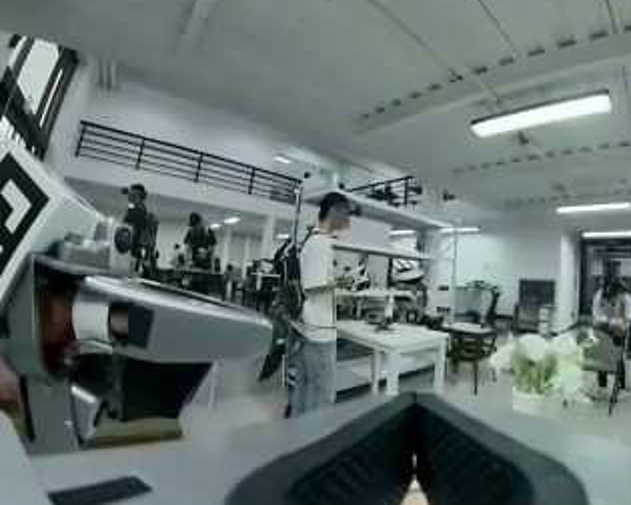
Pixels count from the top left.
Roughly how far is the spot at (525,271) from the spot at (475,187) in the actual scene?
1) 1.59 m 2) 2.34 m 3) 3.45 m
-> 1
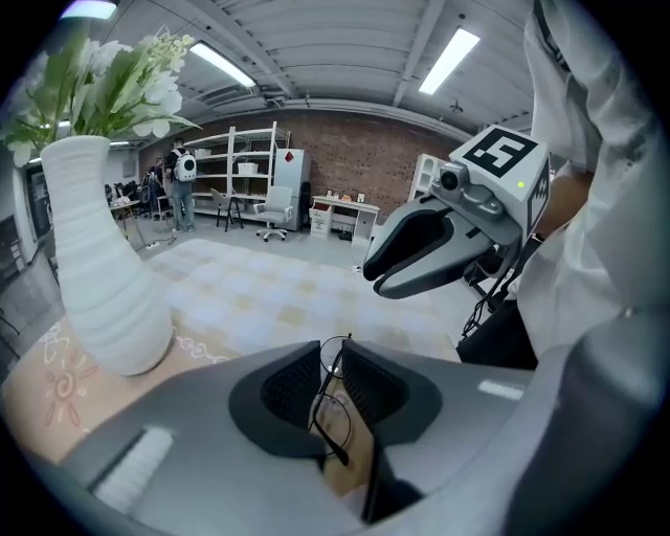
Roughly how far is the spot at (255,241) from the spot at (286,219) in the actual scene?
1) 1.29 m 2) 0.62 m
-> 2
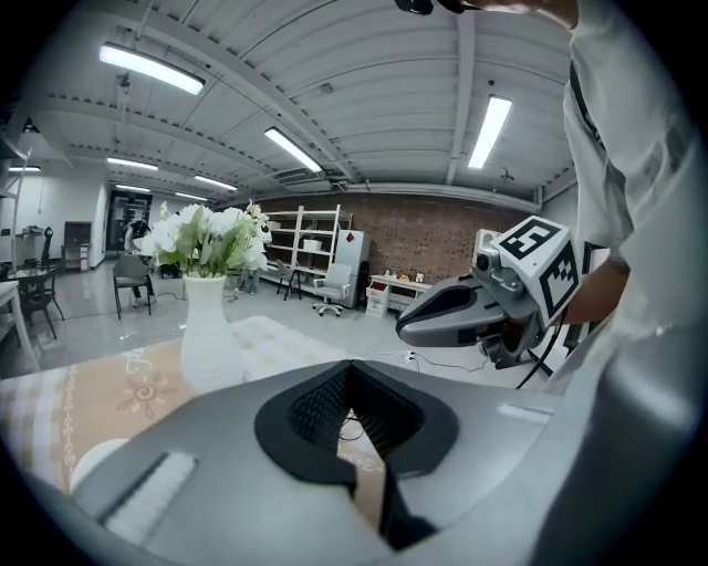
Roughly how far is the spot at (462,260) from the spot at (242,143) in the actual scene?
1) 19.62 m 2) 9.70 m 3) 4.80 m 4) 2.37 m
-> 3
